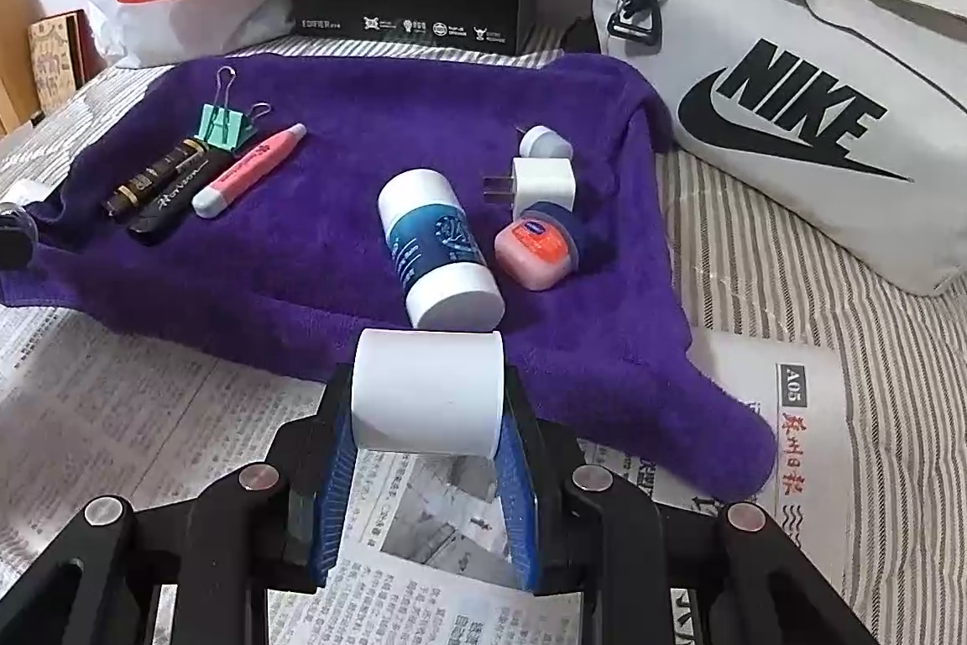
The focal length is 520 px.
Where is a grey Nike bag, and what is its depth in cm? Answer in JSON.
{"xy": [828, 46], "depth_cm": 19.4}
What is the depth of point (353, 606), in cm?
14.0
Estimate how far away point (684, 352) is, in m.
0.16
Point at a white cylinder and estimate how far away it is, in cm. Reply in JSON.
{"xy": [422, 390], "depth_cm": 10.4}
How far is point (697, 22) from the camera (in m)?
0.24
